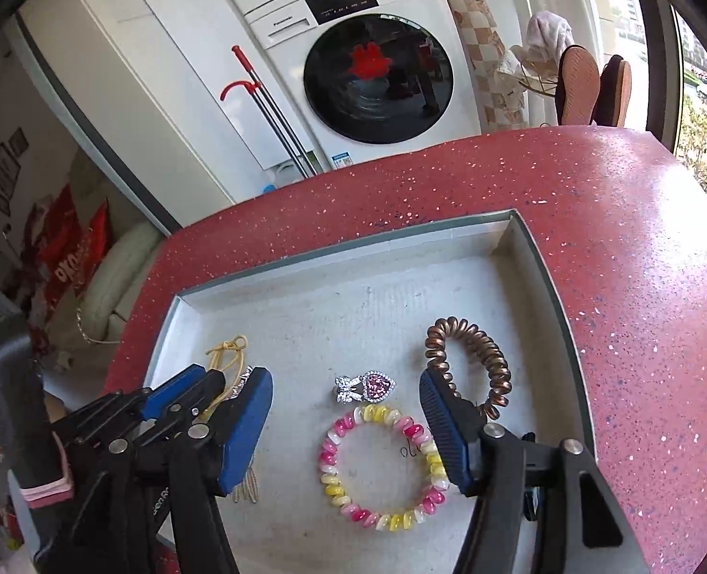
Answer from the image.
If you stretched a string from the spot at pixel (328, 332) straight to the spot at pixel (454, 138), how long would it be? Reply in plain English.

Measured point to point, the spot at pixel (328, 332) and the spot at pixel (454, 138) are 1036 mm apart.

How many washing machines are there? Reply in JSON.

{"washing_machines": 1}

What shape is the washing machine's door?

Round

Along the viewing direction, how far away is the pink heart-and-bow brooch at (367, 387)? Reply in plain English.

The camera's distance to the pink heart-and-bow brooch at (367, 387) comes out to 150 mm.

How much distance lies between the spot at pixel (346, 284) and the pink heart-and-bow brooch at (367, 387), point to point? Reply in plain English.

In the real scene, the spot at pixel (346, 284) and the pink heart-and-bow brooch at (367, 387) are separated by 82 mm, point to point.

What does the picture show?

A black gripper with blue pads reaches over a shallow tray of jewellery and a coiled hair tie on a red speckled table, with a washing machine behind.

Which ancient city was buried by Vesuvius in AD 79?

Pompeii was buried by the eruption of Vesuvius in AD 79.

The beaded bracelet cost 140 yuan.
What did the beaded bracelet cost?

The beaded bracelet cost 140 yuan.

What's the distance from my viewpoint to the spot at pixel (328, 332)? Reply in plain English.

The picture puts the spot at pixel (328, 332) at a depth of 191 mm.

